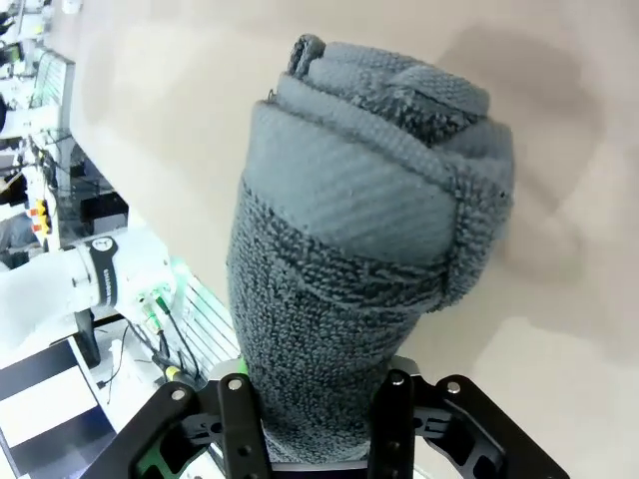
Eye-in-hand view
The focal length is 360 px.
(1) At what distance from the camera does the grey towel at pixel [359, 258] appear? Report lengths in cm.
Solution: 7.2
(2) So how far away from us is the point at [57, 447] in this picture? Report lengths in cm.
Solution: 62.1
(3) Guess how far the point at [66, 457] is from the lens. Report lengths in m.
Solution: 0.618
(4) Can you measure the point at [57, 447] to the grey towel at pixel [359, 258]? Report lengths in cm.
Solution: 98.5
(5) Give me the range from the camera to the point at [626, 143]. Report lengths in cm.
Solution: 10.9
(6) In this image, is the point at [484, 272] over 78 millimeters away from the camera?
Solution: yes
